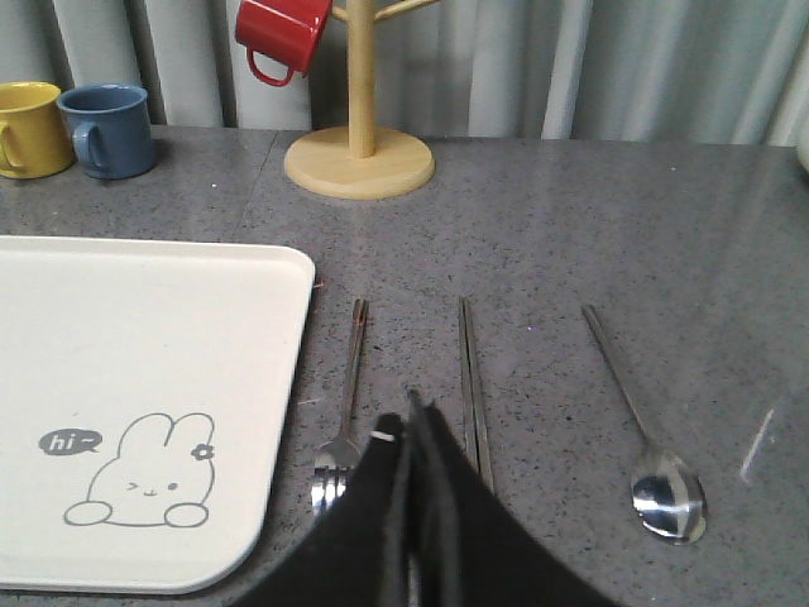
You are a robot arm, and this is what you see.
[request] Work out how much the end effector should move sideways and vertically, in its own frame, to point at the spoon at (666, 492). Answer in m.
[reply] right by 0.131 meters and down by 0.137 meters
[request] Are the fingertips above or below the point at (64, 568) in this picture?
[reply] above
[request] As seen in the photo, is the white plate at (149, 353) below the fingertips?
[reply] no
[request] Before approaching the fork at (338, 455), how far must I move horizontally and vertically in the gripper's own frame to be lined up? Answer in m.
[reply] left by 0.036 meters and down by 0.119 meters
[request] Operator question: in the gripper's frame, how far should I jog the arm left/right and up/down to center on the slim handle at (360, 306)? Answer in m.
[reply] left by 0.033 meters and down by 0.093 meters
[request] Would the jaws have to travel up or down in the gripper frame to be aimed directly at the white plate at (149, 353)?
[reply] down
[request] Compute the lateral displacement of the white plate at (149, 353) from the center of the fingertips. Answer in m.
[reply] left by 0.160 meters
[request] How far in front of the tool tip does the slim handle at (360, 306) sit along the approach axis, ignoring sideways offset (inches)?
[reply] approximately 11.9 inches
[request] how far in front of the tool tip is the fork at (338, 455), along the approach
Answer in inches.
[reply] approximately 6.6 inches
